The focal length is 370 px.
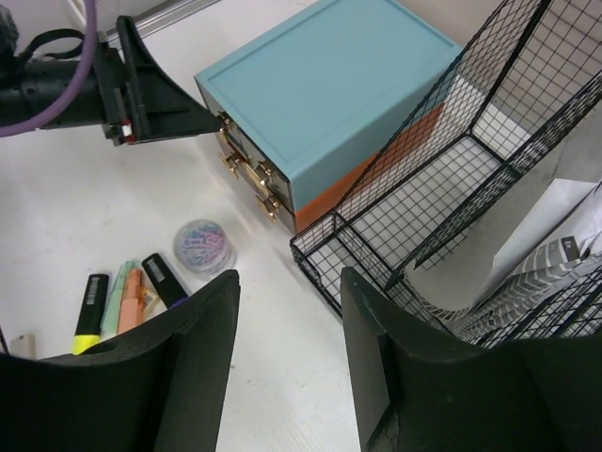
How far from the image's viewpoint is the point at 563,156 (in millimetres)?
294

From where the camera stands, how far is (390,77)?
366mm

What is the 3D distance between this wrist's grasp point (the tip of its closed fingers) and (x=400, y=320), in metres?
0.066

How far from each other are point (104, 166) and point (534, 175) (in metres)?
0.520

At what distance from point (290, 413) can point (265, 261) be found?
0.170m

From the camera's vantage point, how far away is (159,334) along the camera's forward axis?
3.26 inches

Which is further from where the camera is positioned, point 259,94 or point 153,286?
point 153,286

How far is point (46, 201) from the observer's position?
1.646 ft

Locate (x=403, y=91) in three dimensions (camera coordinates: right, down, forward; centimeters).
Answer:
(9.7, -13.2, 35.6)

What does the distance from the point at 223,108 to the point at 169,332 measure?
315 mm

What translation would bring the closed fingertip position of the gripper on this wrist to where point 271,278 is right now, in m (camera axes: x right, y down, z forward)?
(-0.032, 0.040, 0.294)

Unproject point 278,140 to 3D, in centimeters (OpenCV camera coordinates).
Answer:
(-2.2, -8.1, 34.3)

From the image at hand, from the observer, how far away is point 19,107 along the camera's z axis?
0.293 m

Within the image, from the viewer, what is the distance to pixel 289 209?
39.2 centimetres

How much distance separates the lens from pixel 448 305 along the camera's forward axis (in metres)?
0.330

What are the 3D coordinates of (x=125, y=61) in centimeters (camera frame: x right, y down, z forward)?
(-14.5, -13.7, 30.1)

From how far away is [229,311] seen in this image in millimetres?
127

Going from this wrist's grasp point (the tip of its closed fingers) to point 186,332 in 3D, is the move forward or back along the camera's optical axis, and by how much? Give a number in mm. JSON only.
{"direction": "back", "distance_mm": 65}

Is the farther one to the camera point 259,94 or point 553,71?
point 553,71

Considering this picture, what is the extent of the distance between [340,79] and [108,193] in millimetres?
343

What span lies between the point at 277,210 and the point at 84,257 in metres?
0.255

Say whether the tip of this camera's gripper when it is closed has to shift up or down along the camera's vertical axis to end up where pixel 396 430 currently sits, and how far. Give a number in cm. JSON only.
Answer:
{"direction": "down", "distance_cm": 1.7}

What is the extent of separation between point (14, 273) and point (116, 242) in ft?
0.430

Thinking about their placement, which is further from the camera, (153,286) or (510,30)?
(153,286)

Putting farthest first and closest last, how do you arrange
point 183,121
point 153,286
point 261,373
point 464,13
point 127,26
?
point 464,13 → point 153,286 → point 261,373 → point 183,121 → point 127,26

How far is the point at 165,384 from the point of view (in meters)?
0.070

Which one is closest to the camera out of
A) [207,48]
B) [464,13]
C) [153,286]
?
[153,286]
